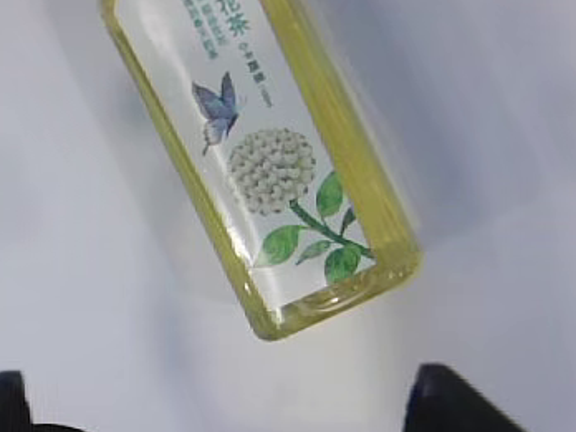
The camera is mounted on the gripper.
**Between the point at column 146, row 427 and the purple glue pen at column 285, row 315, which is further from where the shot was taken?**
No purple glue pen in this image.

**Estimate the distance between the camera and the point at column 151, row 411. Say it as you would aloud.**
Thirty-two centimetres.

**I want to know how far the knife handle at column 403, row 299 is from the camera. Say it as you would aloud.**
Can't see any knife handle.

